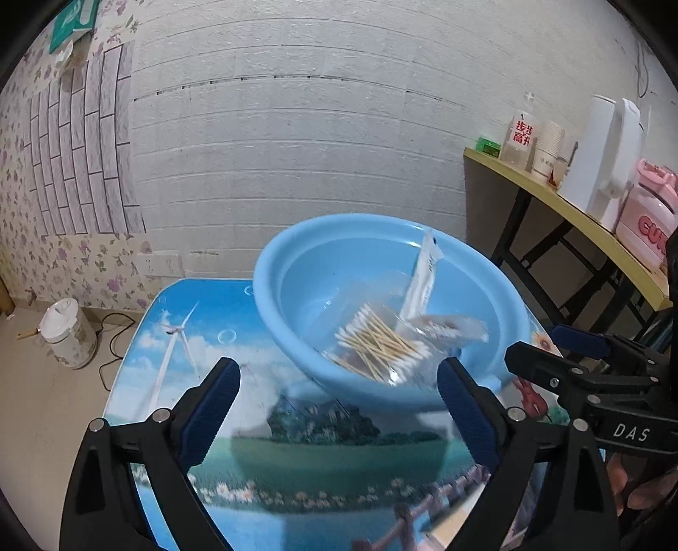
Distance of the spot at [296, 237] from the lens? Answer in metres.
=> about 0.265 metres
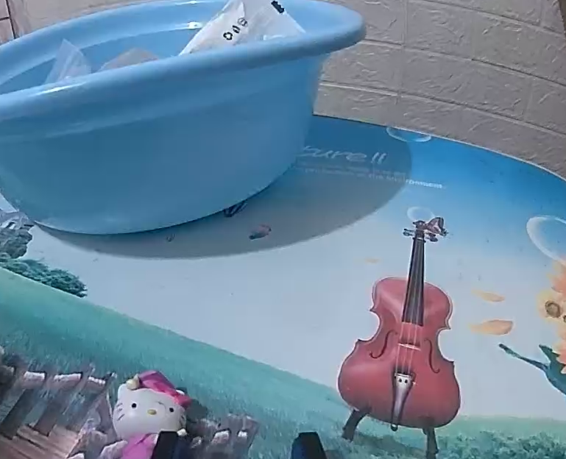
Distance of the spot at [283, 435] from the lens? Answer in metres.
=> about 0.136 metres
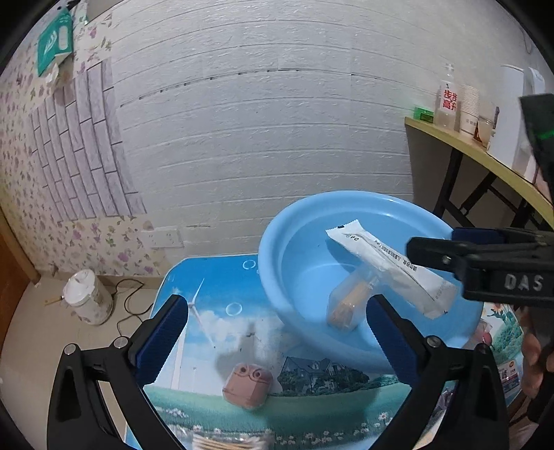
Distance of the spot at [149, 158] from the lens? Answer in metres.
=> about 0.554 metres
